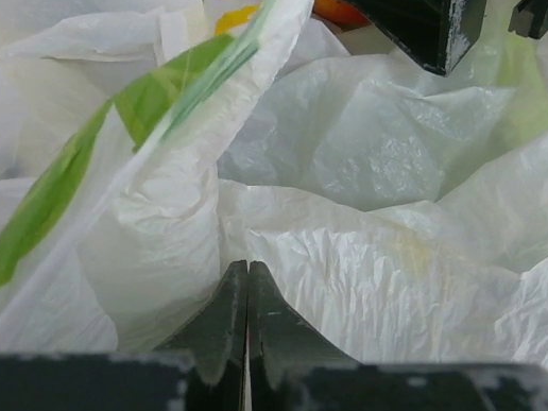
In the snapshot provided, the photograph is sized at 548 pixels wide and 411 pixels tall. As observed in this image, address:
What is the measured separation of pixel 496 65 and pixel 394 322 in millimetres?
117

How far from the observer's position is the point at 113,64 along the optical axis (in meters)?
0.169

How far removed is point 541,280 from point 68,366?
17.5 centimetres

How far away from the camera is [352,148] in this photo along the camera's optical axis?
187 mm

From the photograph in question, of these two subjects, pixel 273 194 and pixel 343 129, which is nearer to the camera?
pixel 273 194

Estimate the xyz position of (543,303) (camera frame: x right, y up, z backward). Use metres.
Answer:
(0.097, -0.035, -0.168)

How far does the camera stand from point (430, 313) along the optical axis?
0.534 feet

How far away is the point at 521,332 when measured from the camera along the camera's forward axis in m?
0.166

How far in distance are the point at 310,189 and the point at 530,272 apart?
0.281 feet

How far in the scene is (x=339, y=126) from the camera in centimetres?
18.5

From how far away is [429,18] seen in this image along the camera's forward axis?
0.175m

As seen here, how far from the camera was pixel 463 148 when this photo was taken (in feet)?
0.639

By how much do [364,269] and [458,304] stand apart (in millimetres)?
38

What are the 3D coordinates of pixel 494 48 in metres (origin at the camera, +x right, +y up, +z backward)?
(0.091, 0.065, -0.195)

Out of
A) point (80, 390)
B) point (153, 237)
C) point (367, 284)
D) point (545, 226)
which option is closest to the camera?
point (80, 390)

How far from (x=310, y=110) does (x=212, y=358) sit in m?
0.129

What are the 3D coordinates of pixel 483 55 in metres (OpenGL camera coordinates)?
(0.086, 0.062, -0.195)

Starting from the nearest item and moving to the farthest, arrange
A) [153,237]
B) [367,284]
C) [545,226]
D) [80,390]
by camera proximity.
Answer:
[80,390] < [153,237] < [367,284] < [545,226]

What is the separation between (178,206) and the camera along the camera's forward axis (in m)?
0.124

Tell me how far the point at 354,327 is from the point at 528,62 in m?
0.134

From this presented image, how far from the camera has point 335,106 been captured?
0.605 ft

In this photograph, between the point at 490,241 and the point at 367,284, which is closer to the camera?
the point at 367,284
